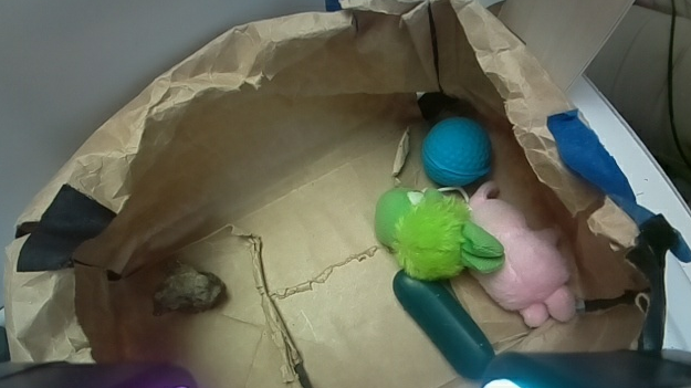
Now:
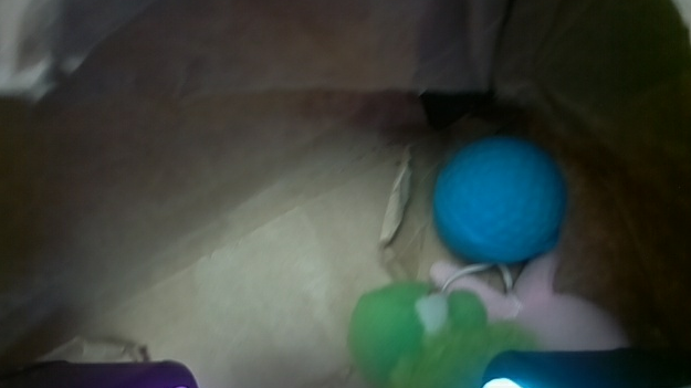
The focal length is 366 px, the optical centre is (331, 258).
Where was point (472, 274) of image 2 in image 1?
[444, 192]
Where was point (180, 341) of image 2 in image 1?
[280, 233]
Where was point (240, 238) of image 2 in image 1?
[314, 179]
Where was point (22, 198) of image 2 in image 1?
[212, 145]
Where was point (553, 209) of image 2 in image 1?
[481, 149]
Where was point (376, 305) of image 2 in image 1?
[388, 196]
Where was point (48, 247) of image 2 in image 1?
[213, 177]
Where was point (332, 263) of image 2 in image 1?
[366, 192]
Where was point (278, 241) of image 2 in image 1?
[336, 181]
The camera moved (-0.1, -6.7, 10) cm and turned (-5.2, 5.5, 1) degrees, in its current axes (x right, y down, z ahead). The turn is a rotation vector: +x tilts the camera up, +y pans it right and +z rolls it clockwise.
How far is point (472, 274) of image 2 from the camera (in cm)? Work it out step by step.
Same point in image 1: (444, 192)
Lens distortion: small
With the camera's turn undone = (444, 192) rotated by (5.2, -5.5, -1) degrees = (407, 157)
Shift in y = 157 - 274 = -117 px
Pixels from centre = 157 - 258 = -101 px
Depth = (focal length * move down - pixels from centre * move ahead) / shift = (366 * (-6.7) - (-101) * 10) / (-117) = (-2452.2 - (-1010)) / (-117) = -1442.2 / (-117) = 12.3 cm
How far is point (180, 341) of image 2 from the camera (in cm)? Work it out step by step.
Same point in image 1: (280, 233)
Lens distortion: small
With the camera's turn undone = (280, 233) rotated by (5.2, -5.5, -1) degrees = (242, 200)
Shift in y = 200 - 341 = -141 px
Pixels from centre = 200 - 258 = -58 px
Depth = (focal length * move down - pixels from centre * move ahead) / shift = (366 * (-6.7) - (-58) * 10) / (-141) = (-2452.2 - (-580)) / (-141) = -1872.2 / (-141) = 13.3 cm
